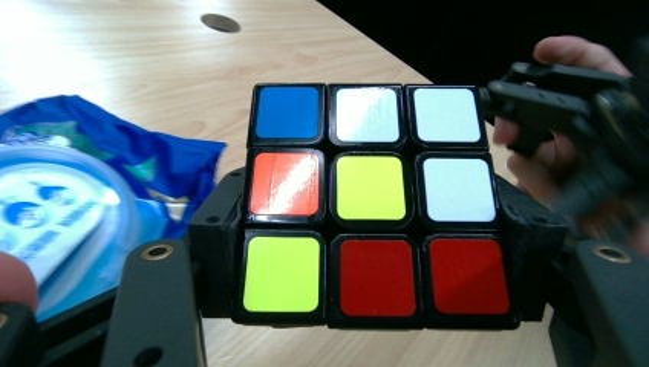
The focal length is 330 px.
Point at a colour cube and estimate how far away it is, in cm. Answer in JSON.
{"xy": [371, 251], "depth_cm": 7.7}
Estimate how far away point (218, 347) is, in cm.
17.1
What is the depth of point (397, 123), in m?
0.089
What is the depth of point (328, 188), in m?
0.084
